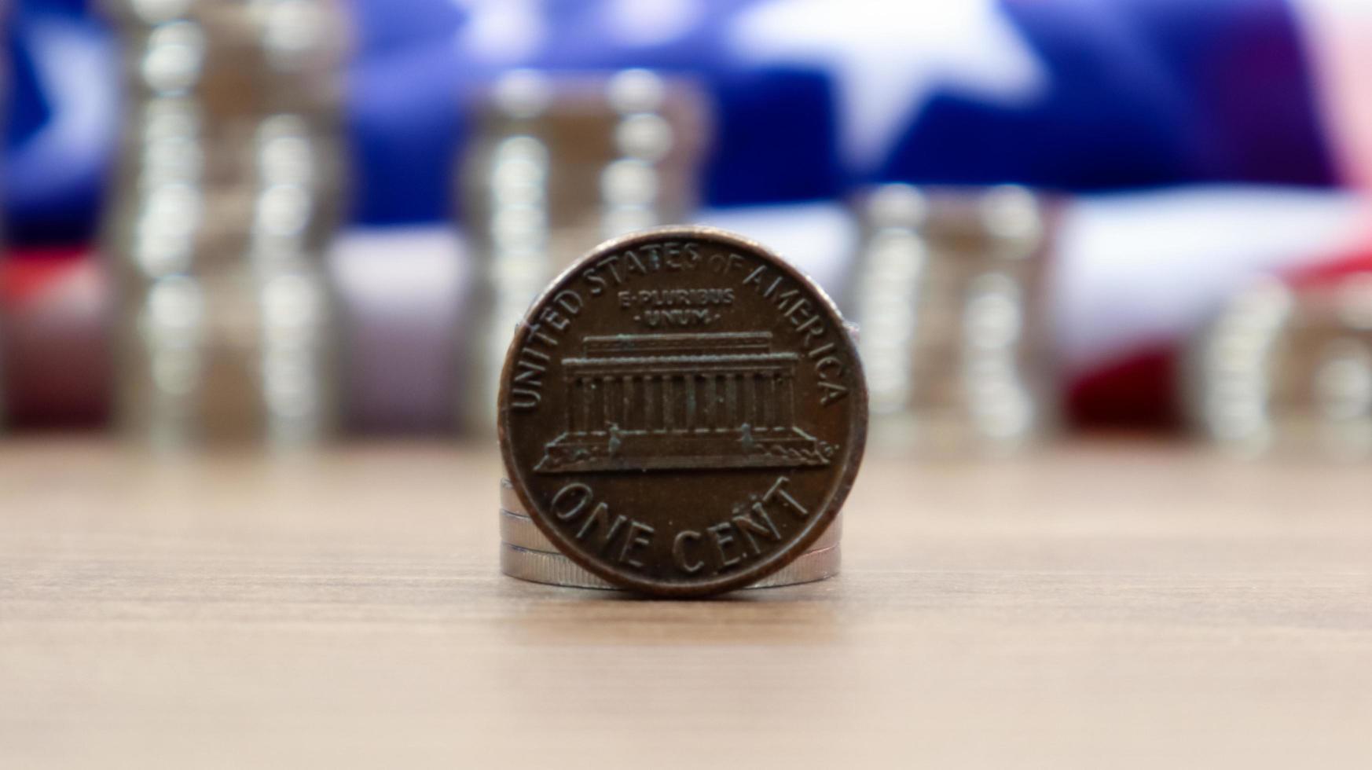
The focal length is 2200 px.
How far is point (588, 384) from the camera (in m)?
0.113
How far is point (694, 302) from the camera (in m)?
0.114
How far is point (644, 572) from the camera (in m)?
0.110
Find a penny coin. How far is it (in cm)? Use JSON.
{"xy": [682, 411], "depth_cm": 11.4}
